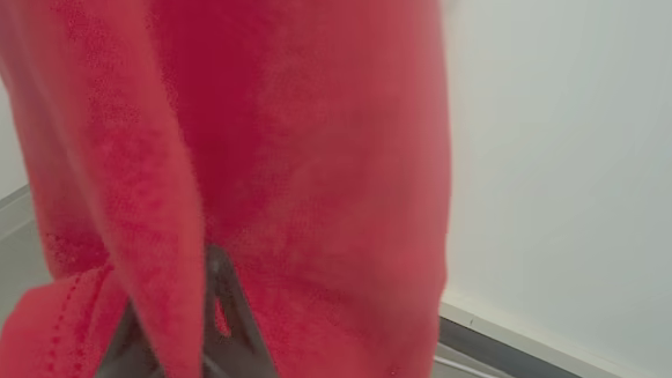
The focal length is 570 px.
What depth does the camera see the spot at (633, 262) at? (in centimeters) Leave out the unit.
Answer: 57.6
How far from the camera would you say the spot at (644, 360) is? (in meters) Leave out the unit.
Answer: 0.593
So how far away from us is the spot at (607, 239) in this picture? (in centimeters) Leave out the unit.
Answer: 58.0
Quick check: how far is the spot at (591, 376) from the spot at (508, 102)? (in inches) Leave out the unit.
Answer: 10.5
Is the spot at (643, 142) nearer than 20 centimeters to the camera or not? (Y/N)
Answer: N
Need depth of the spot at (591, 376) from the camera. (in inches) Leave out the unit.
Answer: 23.4
